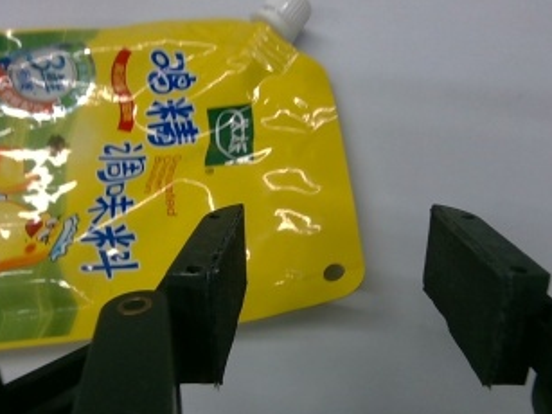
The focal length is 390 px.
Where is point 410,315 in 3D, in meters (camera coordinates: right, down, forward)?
(0.045, 0.036, 0.128)

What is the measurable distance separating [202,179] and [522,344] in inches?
4.61

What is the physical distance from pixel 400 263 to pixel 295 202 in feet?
0.142

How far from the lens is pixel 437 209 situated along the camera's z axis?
9.3 cm

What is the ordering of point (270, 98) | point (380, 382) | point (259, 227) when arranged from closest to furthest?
point (380, 382) < point (259, 227) < point (270, 98)

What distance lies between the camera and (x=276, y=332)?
0.439ft

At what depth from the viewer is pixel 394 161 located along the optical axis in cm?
15.2

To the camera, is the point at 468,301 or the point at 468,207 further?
the point at 468,207

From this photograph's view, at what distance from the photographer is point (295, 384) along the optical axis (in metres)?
0.126

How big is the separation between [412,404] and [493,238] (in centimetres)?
6.7

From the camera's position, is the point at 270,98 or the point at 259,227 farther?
the point at 270,98

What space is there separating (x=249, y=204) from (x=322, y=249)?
0.106ft

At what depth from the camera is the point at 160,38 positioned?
0.182 metres

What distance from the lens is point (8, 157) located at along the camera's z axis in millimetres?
164

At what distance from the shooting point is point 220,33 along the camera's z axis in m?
0.179

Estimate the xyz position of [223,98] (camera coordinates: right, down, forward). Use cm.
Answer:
(-2.2, -4.6, 16.7)

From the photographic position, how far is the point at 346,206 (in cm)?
14.0

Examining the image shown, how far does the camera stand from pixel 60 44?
18.4 cm

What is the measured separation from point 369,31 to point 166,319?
16.7cm

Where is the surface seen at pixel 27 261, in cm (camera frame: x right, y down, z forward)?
(-9.0, 2.0, 14.8)

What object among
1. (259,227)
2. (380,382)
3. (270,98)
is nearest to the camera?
(380,382)

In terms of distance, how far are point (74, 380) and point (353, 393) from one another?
3.38 inches

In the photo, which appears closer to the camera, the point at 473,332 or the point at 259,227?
the point at 473,332
